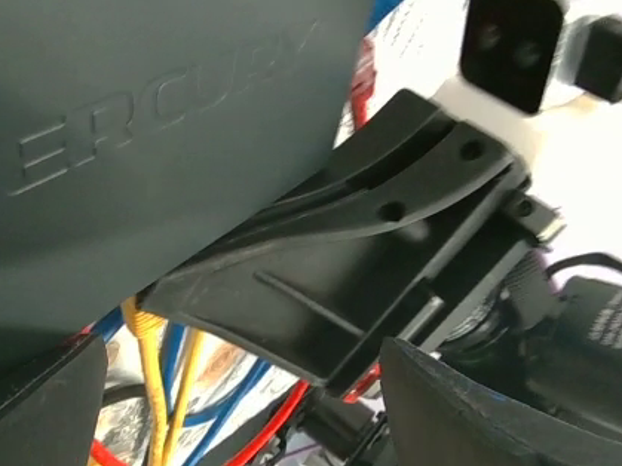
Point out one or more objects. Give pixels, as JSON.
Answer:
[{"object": "yellow cable", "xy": [156, 413]}]

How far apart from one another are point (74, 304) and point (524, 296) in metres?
0.177

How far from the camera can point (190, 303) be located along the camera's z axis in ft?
0.556

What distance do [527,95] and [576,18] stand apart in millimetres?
28

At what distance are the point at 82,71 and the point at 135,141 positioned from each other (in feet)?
0.072

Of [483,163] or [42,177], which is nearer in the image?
[42,177]

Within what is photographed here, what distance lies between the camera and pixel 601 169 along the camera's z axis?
2.283ft

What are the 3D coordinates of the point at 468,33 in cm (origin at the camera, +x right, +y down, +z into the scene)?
(5.7, -7.2, 22.5)

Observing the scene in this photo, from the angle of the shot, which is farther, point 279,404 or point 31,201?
point 279,404

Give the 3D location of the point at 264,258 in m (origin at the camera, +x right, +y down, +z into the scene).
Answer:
(-0.014, 0.008, 0.176)

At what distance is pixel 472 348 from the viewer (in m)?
0.252

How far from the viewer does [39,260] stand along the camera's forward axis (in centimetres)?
10.5

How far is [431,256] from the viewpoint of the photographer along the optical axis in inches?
7.66

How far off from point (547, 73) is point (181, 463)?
289mm

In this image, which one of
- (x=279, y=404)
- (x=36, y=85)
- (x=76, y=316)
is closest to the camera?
(x=36, y=85)

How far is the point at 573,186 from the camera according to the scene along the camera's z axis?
71.3 centimetres

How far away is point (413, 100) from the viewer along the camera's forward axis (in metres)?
0.214

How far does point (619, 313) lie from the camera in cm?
23.4
